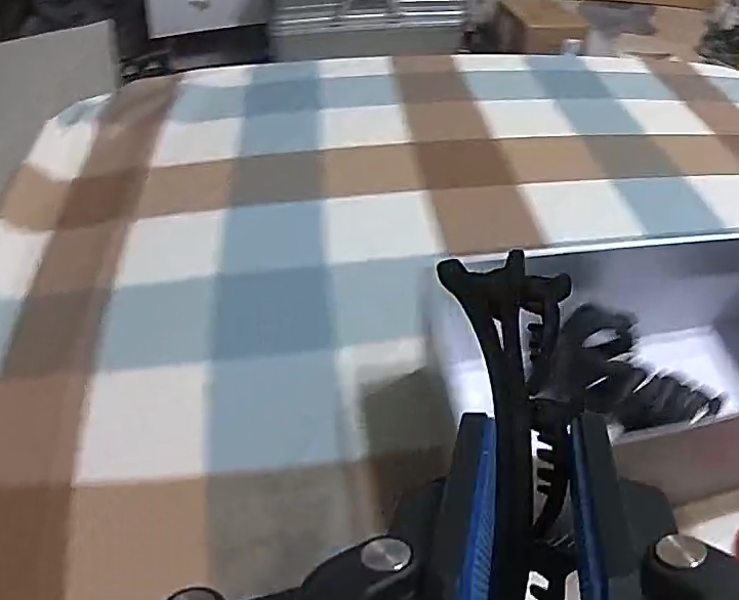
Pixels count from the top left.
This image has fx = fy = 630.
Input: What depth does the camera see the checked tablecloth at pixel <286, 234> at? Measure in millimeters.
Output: About 369 mm from the camera.
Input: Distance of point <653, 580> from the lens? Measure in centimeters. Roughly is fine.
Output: Its depth is about 7 cm.
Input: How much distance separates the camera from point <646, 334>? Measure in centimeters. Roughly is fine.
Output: It's about 29 cm away.
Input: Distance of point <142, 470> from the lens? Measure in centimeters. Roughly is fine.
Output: 26 cm, roughly.
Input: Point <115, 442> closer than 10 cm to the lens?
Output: No
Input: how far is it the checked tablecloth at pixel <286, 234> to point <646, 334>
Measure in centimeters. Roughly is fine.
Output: I get 21 cm.
